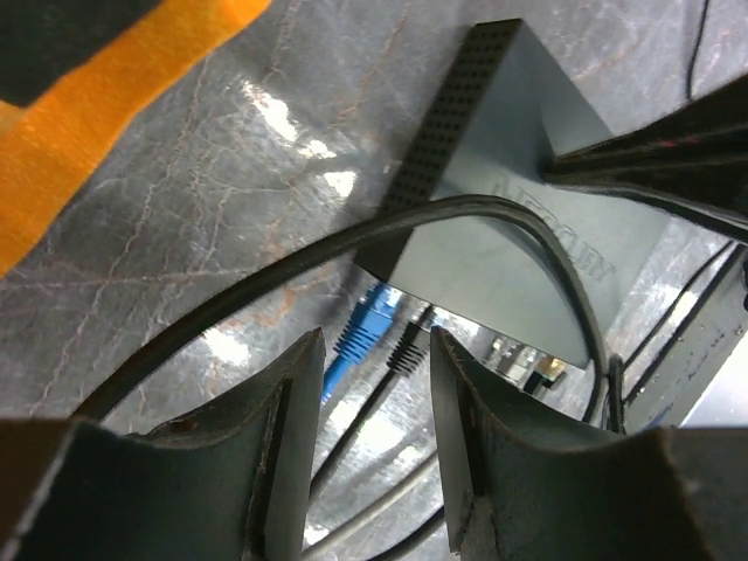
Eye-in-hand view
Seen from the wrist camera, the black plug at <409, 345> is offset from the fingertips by 0.014 m right.
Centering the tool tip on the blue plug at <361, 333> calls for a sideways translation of 0.005 m left.
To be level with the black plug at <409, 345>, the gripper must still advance 0.019 m.
